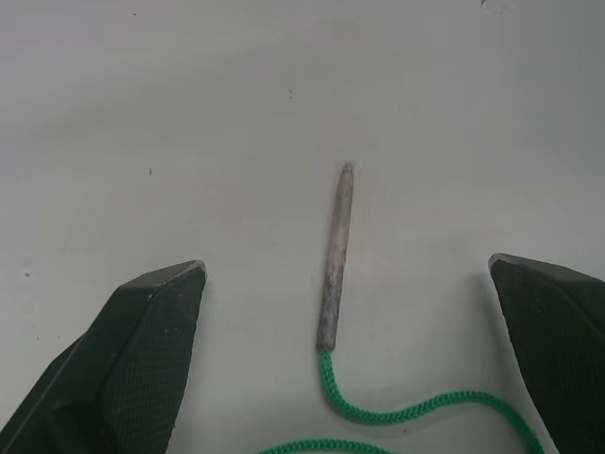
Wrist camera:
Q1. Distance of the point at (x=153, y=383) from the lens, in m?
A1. ~0.069 m.

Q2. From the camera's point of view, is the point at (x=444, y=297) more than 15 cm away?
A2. No.

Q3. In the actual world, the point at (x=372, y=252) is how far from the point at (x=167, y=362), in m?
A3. ~0.056 m.

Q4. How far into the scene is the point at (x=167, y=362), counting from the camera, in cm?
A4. ~7.5 cm.

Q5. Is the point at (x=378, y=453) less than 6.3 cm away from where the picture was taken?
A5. No.

